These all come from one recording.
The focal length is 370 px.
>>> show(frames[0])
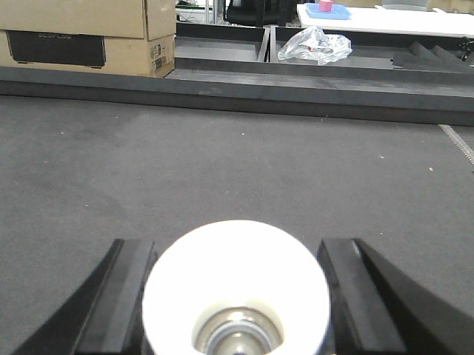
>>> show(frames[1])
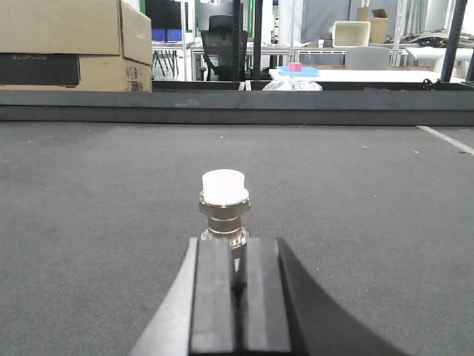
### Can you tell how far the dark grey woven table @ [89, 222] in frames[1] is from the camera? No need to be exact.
about 466 mm

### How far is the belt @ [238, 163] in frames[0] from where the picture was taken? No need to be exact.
about 767 mm

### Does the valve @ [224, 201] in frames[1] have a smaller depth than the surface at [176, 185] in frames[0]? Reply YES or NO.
YES

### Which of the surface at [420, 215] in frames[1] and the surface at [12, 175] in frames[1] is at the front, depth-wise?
the surface at [420, 215] in frames[1]

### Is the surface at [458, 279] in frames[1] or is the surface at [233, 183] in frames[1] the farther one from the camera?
the surface at [458, 279] in frames[1]

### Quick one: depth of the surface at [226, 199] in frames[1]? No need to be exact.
about 278 mm

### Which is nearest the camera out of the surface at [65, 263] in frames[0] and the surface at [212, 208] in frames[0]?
the surface at [65, 263] in frames[0]

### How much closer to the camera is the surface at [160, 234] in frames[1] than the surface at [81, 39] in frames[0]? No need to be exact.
472 mm

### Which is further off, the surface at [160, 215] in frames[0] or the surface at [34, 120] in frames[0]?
the surface at [34, 120] in frames[0]

